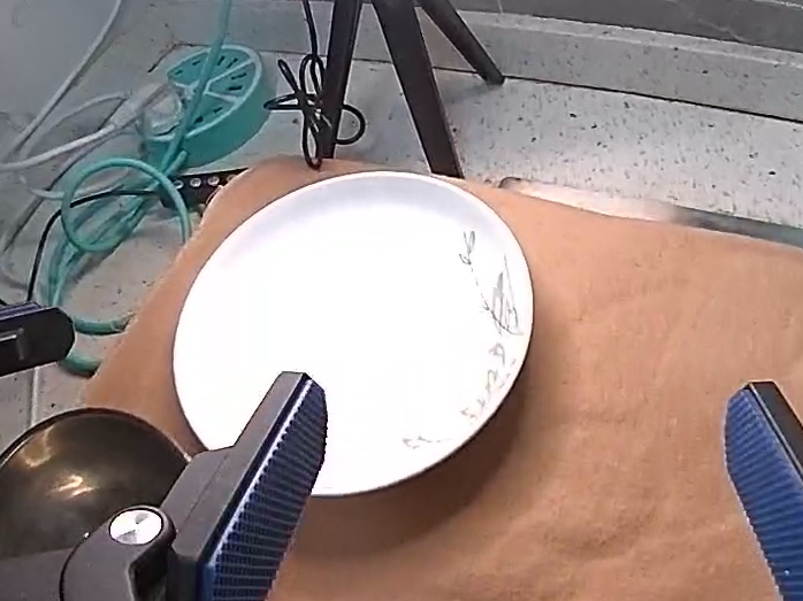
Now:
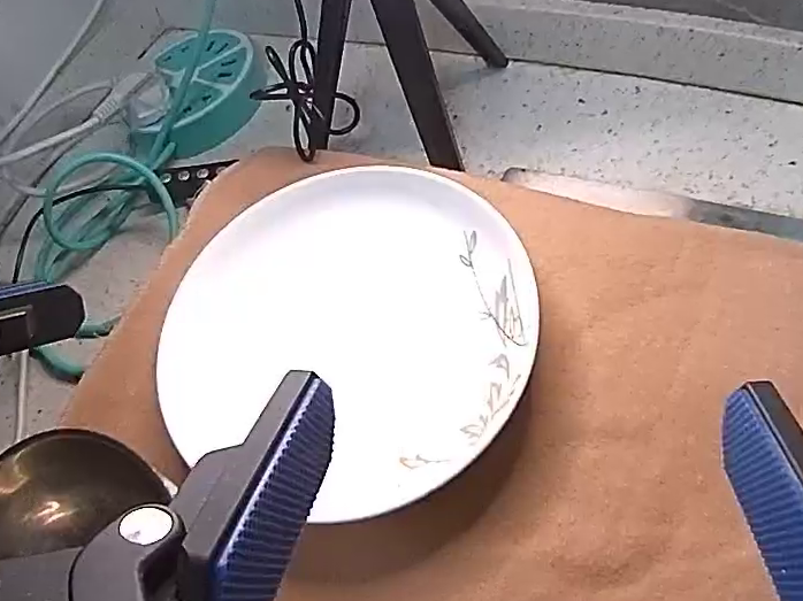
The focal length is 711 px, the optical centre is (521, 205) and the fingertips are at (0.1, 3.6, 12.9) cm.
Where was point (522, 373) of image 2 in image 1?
[517, 360]
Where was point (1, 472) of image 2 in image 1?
[27, 448]
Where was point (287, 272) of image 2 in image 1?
[295, 270]
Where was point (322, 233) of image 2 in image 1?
[328, 234]
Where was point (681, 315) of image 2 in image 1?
[665, 309]
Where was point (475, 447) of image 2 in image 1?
[472, 427]
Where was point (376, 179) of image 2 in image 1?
[380, 185]
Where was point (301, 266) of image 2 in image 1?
[309, 264]
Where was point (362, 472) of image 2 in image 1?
[365, 456]
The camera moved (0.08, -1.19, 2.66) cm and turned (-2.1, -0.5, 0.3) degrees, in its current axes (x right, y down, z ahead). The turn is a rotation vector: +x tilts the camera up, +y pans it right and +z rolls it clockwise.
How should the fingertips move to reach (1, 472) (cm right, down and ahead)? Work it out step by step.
In image 1: (27, 448)
Lens distortion: too large to triangulate
Depth ≈ 22.4 cm
Right of the camera ≈ -21.9 cm
Down from the camera ≈ 11.3 cm
Offset = (right, down, depth) − fingertips = (-21.9, 11.3, 22.4) − (0.1, 3.6, 12.9) = (-22.0, 7.7, 9.5) cm
Between the fingers? no
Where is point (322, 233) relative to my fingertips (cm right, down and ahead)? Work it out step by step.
In image 1: (328, 234)
Lens distortion: small
With the camera's turn undone = (328, 234) rotated by (2.1, 0.5, -0.3) degrees = (335, 209)
Shift in y = 209 − 233 = -24 px
Pixels from centre = 209 − 205 = 4 px
Depth = (focal length × move down − pixels from centre × move ahead) ÷ shift = (711 × (-1.19) − 4 × 2.66) ÷ (-24) = (-846.09 − 10.64) ÷ (-24) = -856.73 ÷ (-24) = 35.7 cm
Right of the camera ≈ -10.2 cm
Down from the camera ≈ 1.5 cm
Offset = (right, down, depth) − fingertips = (-10.2, 1.5, 35.7) − (0.1, 3.6, 12.9) = (-10.3, -2.1, 22.8) cm
Between the fingers? no
